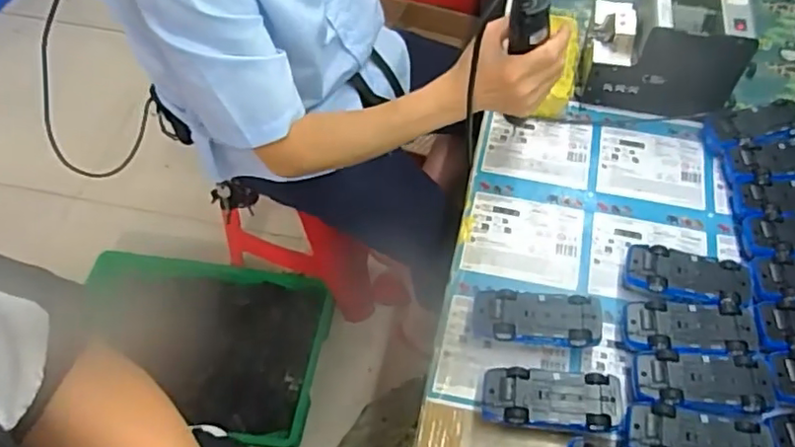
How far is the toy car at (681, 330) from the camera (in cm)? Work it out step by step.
Edges: (621, 324), (756, 330)
True span: about 13.8 cm
Span in the image = sqrt((756 - 621)^2 + (330 - 324)^2) = 135 px
Focal length: about 600 px
Depth = focal length * true span / span in the image = 600 * 13.8 / 135 = 61.3 cm
